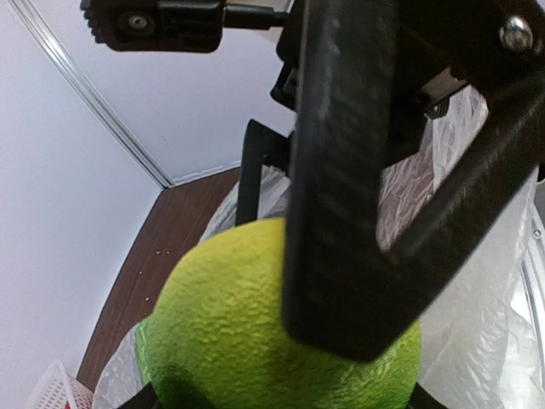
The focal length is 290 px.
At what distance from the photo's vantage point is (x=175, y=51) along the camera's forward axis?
99mm

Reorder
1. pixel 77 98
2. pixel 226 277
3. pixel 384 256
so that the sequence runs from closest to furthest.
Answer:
pixel 384 256, pixel 226 277, pixel 77 98

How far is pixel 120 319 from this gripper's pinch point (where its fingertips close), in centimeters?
52.8

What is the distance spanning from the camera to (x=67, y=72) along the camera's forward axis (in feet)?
1.739

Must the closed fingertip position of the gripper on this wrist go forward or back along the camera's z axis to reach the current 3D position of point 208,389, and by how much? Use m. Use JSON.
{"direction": "back", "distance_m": 0.043}

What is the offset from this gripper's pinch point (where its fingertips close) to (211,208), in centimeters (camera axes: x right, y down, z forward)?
(-14.1, -6.3, 48.6)

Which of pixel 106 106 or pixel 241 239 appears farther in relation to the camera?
pixel 106 106

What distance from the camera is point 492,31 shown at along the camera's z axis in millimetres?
36

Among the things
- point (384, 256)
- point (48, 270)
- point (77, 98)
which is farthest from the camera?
point (77, 98)

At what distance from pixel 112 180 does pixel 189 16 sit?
0.699m

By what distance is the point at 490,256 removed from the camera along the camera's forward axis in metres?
0.251

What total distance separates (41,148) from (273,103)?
0.536 metres

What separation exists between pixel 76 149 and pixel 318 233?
0.743m

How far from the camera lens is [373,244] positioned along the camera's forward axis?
0.035 m

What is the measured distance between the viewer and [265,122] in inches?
23.81

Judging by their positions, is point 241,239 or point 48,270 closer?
point 241,239

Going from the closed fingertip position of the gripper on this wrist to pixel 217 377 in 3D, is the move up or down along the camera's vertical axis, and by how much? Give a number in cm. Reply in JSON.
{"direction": "up", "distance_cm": 2.0}

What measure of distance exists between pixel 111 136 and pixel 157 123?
144 mm

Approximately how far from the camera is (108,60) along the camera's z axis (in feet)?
1.723

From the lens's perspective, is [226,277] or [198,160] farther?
[198,160]

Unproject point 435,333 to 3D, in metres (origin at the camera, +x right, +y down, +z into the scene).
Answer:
(0.139, 0.107, 0.215)

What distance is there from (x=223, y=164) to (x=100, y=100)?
1.244 ft

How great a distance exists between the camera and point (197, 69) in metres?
0.527

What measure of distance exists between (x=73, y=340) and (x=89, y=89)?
0.607 meters

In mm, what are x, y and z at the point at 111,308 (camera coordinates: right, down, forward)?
(-363, 206, 523)

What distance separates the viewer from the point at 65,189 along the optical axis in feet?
1.747

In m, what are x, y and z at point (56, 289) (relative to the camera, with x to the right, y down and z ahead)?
(-0.479, 0.163, 0.474)
